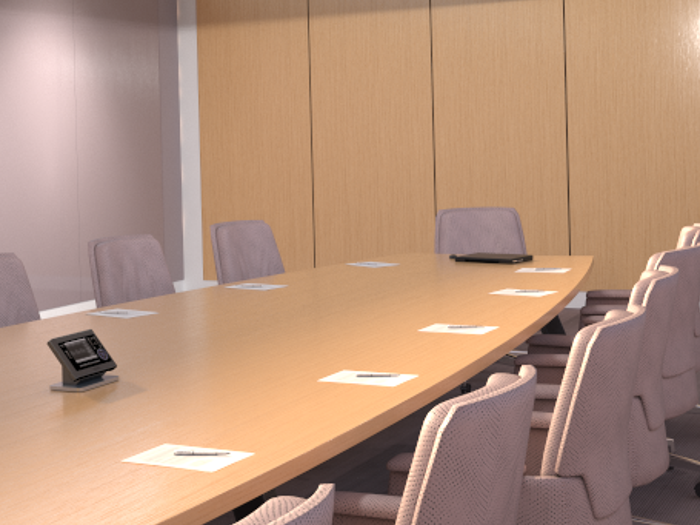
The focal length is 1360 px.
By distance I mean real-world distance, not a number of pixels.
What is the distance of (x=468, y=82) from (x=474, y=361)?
6968 millimetres

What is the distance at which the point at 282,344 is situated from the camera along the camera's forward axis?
4.40 metres

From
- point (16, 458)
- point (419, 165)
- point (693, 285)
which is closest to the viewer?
point (16, 458)

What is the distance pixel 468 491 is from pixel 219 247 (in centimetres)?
460

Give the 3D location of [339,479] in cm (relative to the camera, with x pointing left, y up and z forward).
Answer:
(5, -88, 568)

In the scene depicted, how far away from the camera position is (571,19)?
10.4 metres

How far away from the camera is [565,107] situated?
10.5 meters

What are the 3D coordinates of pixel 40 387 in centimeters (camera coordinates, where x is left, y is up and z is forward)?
(85, -34, 374)

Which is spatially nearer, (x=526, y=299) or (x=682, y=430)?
(x=526, y=299)

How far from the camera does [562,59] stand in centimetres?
1043

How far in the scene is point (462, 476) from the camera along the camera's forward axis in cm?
246

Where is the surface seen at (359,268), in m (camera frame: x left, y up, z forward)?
(-0.04, -0.03, 6.63)

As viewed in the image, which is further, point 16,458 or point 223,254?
point 223,254

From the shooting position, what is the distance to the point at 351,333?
4.59m

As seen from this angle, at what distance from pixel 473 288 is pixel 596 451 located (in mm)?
2404

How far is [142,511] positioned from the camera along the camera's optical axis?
2.52 meters

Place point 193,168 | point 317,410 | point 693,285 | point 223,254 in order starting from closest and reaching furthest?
point 317,410, point 693,285, point 223,254, point 193,168

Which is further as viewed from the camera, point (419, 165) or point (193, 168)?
point (193, 168)

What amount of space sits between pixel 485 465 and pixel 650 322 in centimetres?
186

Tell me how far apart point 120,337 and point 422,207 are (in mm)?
6603

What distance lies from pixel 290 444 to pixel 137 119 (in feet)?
28.0

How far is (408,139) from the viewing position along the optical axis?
1101 cm

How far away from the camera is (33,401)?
3.55m
